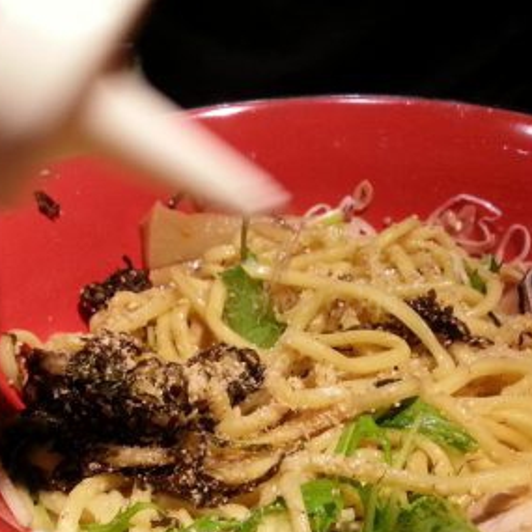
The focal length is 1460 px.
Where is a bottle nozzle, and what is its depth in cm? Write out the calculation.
Position in the image: (172, 148)
Edge pixels: (88, 99), (280, 208)
Size in pixels = √((280 − 88)² + (208 − 99)²) = 221 px
True size ≈ 3.6 cm
Depth = focal length × true size ÷ size in pixels = 1460 × 3.6 ÷ 221 = 23.8 cm
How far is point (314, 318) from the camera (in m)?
0.354
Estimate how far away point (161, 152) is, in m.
0.237
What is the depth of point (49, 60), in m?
0.221
